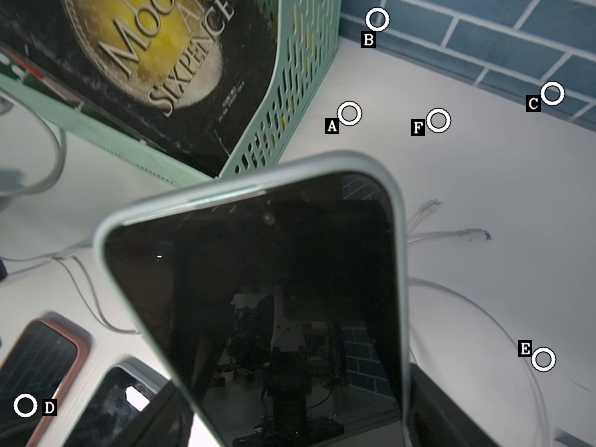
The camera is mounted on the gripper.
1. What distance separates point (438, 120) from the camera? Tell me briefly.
Maybe 33.2 centimetres.
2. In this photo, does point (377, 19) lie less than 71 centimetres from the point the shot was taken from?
yes
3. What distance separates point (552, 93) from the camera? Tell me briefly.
33.2 centimetres or so.
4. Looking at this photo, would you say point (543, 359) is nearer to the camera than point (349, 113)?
yes
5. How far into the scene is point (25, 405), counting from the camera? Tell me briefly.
The depth is 23.4 centimetres.
